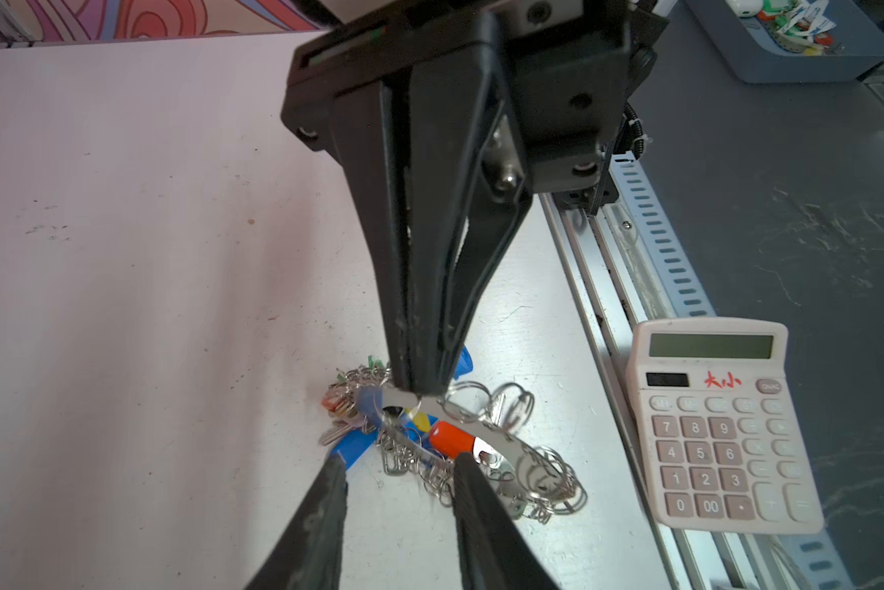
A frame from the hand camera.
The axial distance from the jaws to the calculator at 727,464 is 10.7 cm.
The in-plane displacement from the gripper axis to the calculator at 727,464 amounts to 24.9 cm right and 14.4 cm down.
